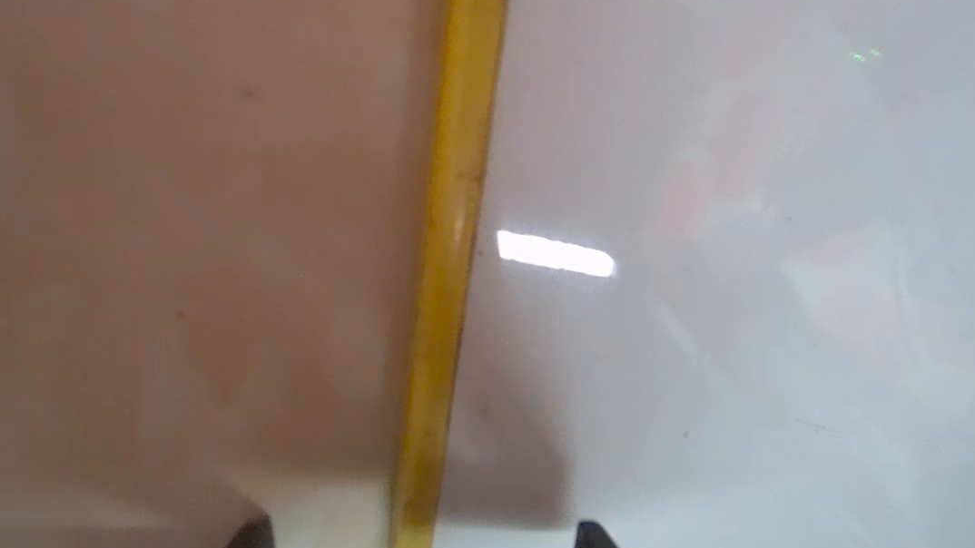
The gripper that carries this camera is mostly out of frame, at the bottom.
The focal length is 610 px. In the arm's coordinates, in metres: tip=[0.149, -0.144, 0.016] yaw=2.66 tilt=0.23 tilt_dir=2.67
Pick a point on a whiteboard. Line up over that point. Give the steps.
Whiteboard: at (899, 173)
Where the gripper would land: (421, 523)
Offset right in the image ≈ 0.070 m
Offset up in the image ≈ 0.051 m
Image right, in the arm's axes = (cos(yaw), sin(yaw)) = (cos(2.66), sin(2.66)) = (-0.886, 0.463)
Image up, in the arm's axes = (-sin(yaw), cos(yaw)) = (-0.463, -0.886)
Move = offset right × image right + offset up × image up = 0.070 × (-0.886, 0.463) + 0.051 × (-0.463, -0.886) = (-0.086, -0.013) m
Goal = tip + move = (0.149, -0.144) + (-0.086, -0.013) = (0.063, -0.157) m
Distance to move = √((-0.086)² + (-0.013)²) = 0.087 m
Lined up already (within 0.02 m)? 0.087 ≥ 0.02, so no
